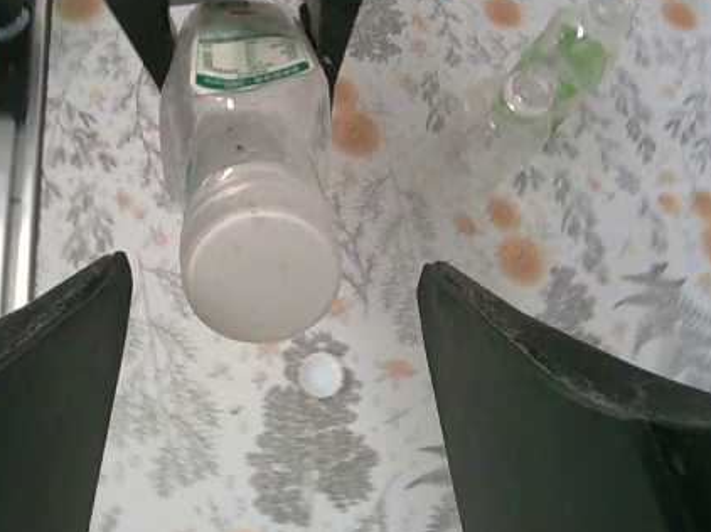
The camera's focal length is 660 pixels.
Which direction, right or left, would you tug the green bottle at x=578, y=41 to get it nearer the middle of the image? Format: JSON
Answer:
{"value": "left"}
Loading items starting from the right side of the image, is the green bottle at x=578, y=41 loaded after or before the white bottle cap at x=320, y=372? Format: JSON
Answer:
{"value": "before"}
